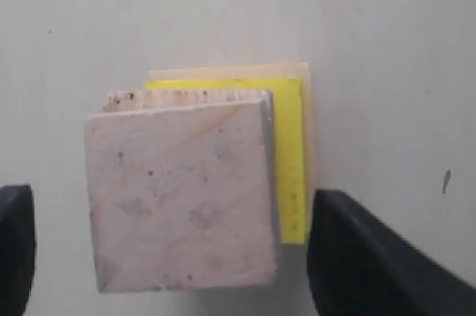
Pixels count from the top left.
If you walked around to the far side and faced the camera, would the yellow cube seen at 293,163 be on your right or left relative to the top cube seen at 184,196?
left
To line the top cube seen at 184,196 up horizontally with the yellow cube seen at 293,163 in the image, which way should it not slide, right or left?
left
